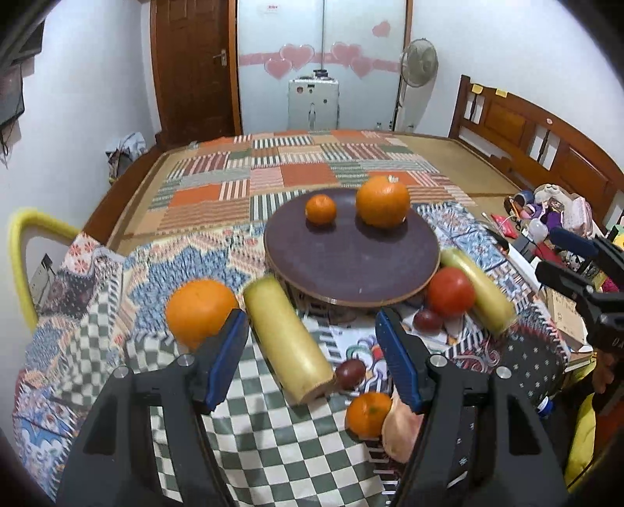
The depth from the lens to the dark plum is 6.1 in.
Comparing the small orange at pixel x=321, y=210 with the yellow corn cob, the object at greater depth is the small orange.
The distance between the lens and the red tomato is 7.0 in.
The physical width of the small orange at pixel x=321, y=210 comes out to 1.5 in.
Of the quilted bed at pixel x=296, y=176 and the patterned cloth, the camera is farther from the quilted bed.
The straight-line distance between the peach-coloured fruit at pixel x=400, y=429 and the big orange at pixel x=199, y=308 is 6.2 in.
